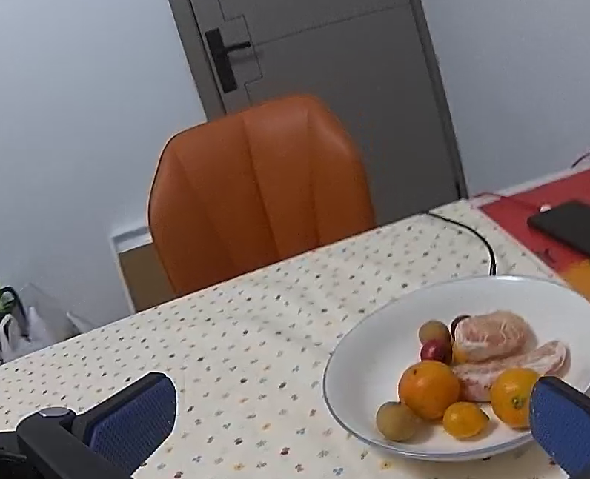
**Question:** Is pixel (131, 197) located more distant from the camera compared to pixel (480, 24)? Return a boolean.
**Answer:** True

**Question:** What distance separates pixel (47, 229) from the camera?
**Answer:** 2.07 meters.

**Question:** distance from camera to pixel (496, 436)?
**Answer:** 0.33 meters.

**Question:** i need the depth for pixel (142, 148)
**Answer:** 2.03 meters.

**Question:** the depth at pixel (170, 171)?
**Answer:** 1.20 meters.

**Question:** How far away does pixel (202, 59) sit from the point where this was shot?
**Answer:** 1.95 meters.

**Question:** How far is pixel (131, 197) to pixel (496, 436)?
**Answer:** 1.94 meters.

